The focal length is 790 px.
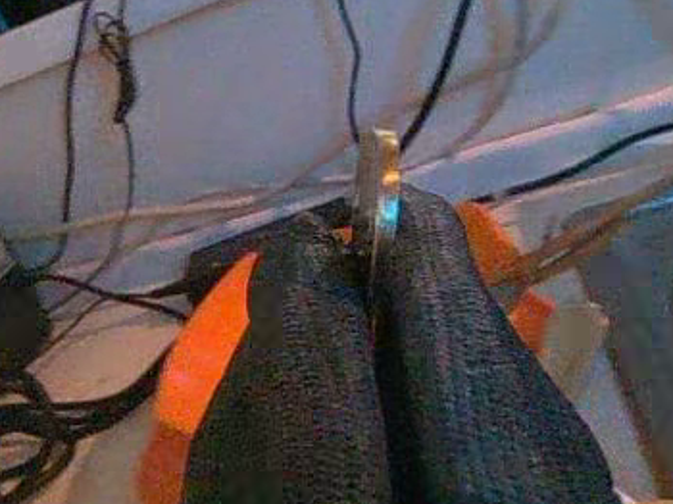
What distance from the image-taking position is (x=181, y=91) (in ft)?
1.837

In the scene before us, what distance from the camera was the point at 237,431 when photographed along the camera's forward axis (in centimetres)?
6.6

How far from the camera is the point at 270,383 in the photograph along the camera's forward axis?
0.068m

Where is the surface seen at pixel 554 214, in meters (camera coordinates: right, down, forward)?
(0.143, -0.025, 0.519)

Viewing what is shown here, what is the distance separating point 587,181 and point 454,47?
0.157 m

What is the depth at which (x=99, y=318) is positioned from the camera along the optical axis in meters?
0.614

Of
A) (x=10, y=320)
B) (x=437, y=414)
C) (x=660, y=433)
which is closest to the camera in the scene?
(x=437, y=414)

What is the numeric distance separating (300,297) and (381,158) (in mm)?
23

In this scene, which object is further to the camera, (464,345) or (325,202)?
(325,202)

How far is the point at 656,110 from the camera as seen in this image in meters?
0.533

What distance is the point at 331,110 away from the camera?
547 millimetres

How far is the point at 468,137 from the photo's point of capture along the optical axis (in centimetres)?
55.8

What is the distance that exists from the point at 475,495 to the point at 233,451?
0.020 meters

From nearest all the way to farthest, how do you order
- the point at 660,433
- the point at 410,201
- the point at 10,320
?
the point at 410,201 → the point at 660,433 → the point at 10,320

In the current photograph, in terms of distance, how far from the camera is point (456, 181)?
0.563m

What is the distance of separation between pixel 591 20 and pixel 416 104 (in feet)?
0.419

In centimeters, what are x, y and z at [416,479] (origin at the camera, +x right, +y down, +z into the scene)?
(0.6, 1.8, 6.3)

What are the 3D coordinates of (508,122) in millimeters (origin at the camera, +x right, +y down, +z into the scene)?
(121, -93, 552)

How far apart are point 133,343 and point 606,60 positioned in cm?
38.8

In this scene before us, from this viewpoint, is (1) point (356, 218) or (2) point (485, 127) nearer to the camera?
(1) point (356, 218)

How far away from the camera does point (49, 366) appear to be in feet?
1.900

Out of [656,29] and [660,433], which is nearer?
[660,433]

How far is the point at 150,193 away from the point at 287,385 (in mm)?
553
